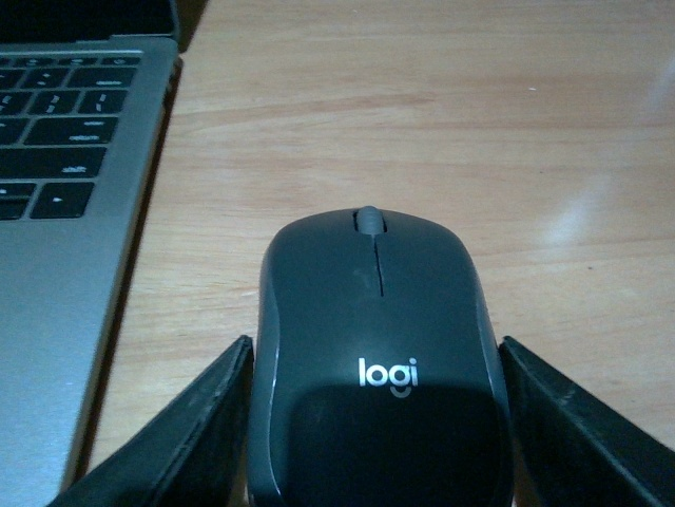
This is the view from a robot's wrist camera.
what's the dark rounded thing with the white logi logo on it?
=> it's a computer mouse.
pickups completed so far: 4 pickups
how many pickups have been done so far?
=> 4 pickups
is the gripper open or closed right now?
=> its fingers are spread apart, with a dark object sitting between them.
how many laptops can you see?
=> just one
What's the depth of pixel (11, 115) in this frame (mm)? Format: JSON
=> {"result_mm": 162}
